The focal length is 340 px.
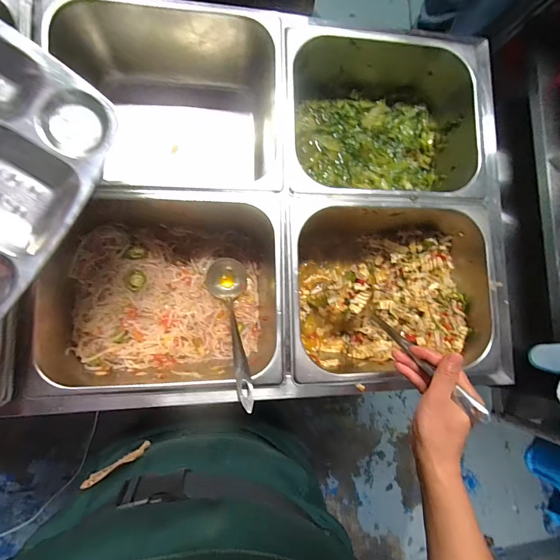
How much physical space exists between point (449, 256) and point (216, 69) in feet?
1.685

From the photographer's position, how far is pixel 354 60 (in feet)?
1.836

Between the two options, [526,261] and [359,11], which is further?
[359,11]

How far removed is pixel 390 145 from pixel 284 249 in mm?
327

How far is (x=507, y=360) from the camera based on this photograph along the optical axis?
1.709 feet

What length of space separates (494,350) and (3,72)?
0.694 metres

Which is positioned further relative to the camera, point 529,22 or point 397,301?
point 529,22

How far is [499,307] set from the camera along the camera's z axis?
0.523 meters

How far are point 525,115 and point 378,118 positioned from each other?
3.609ft

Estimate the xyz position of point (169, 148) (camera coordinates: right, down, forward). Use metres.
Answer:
(-0.194, -0.231, 0.595)

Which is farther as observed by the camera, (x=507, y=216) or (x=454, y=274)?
(x=507, y=216)

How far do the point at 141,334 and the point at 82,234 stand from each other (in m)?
0.177

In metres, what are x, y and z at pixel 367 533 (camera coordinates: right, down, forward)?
(0.352, 1.018, 1.357)

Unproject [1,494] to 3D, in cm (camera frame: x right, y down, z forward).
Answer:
(-95.6, 73.8, 116.1)

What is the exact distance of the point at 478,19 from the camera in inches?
47.03

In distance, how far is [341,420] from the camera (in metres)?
1.378

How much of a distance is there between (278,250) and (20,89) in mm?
326

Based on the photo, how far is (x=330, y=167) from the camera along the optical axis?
0.604 m

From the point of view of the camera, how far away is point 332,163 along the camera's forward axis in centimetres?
60.5

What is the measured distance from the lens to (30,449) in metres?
1.202

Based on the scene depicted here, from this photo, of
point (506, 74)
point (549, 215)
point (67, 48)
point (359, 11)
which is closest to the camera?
point (67, 48)

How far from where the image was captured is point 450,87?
0.578m

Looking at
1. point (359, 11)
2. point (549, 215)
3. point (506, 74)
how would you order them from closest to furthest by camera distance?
1. point (549, 215)
2. point (506, 74)
3. point (359, 11)
